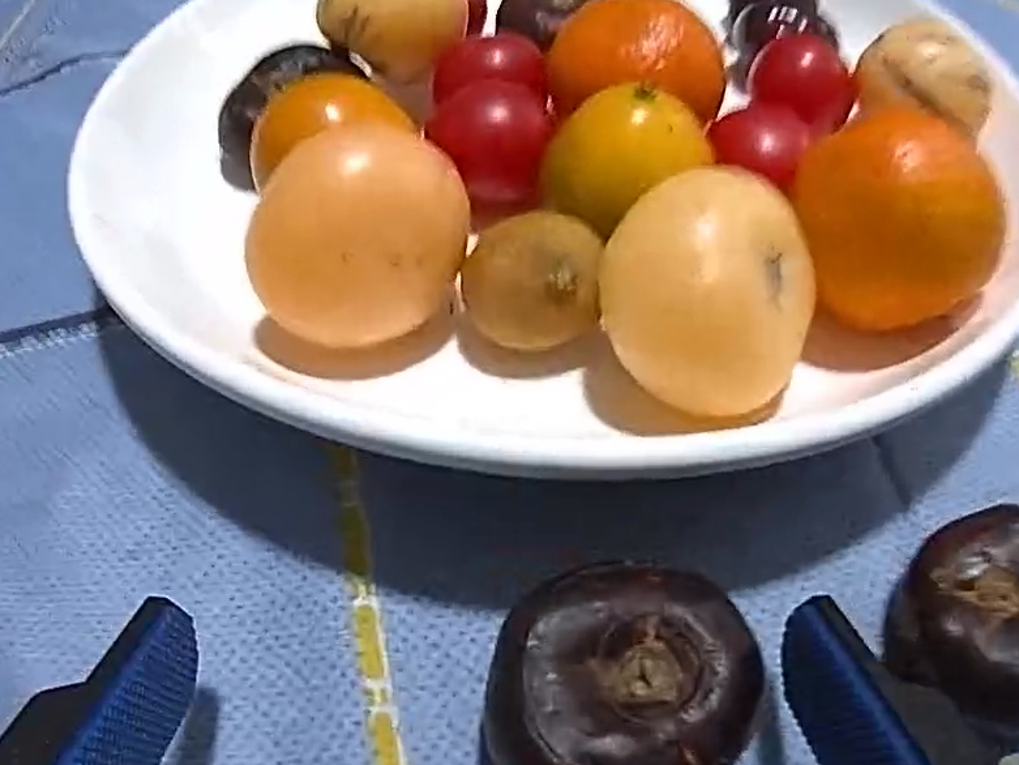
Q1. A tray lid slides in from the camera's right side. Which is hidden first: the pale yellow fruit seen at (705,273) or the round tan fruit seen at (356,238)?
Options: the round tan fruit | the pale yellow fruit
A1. the pale yellow fruit

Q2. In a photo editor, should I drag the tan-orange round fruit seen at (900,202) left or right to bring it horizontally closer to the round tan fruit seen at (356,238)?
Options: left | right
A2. left

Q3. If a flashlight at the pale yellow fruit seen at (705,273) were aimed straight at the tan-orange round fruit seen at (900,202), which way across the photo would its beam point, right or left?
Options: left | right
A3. right

